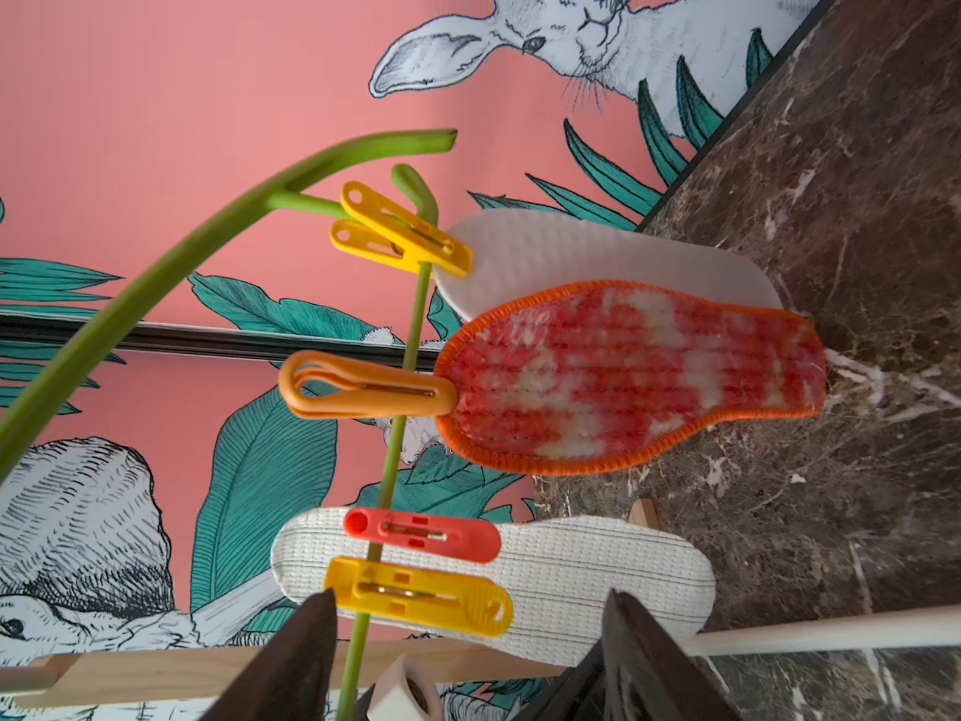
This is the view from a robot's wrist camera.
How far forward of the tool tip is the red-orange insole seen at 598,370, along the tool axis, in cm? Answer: 8.9 cm
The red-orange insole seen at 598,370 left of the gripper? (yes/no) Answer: no
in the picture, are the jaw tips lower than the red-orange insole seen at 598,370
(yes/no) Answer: yes
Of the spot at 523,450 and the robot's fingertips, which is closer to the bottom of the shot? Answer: the robot's fingertips
